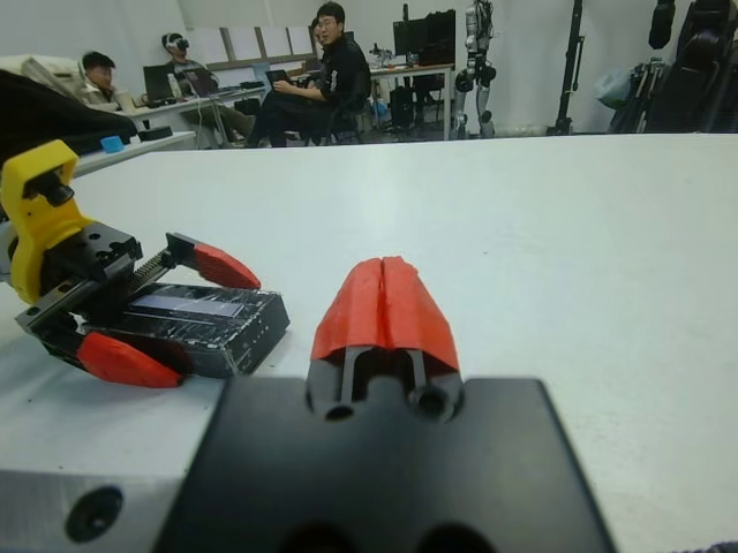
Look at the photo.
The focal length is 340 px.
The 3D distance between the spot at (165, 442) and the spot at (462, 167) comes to 17.5 inches.
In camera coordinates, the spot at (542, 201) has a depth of 13.6 inches.
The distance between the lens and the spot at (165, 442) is 6.2 inches.
